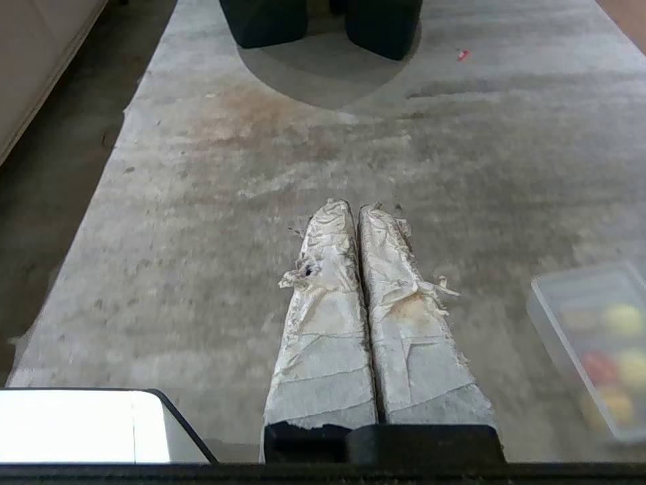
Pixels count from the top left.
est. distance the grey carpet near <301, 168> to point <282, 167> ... 49 mm.
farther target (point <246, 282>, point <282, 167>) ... Point <282, 167>.
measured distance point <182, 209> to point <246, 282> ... 271 mm.
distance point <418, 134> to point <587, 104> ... 456 mm.
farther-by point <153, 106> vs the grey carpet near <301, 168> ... 212 mm.
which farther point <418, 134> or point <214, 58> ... Point <214, 58>.
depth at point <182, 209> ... 1003 mm.
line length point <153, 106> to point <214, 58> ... 285 mm.
